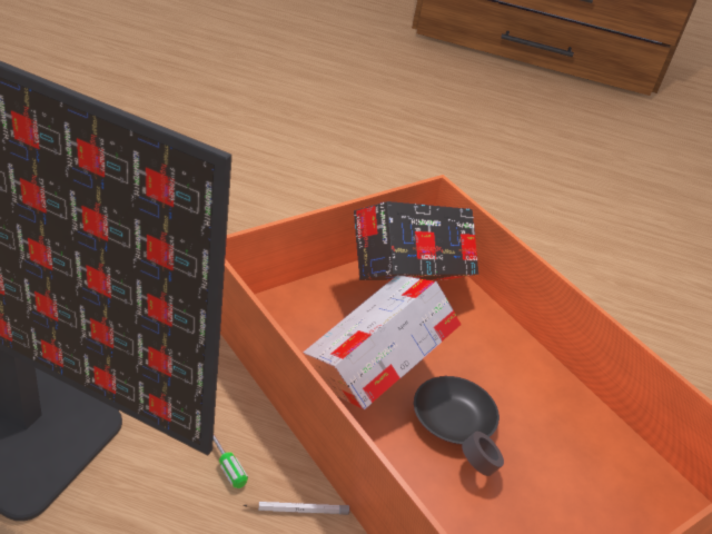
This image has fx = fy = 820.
For this image, determine the depth of the box at (383,339).
Answer: About 0.96 meters
Between the bowl at (455,408) and the pencil at (300,507), which is nearer the lens?
Answer: The pencil
How far does the pencil at (300,507) sit from the box at (383,339)?
Answer: About 0.21 meters
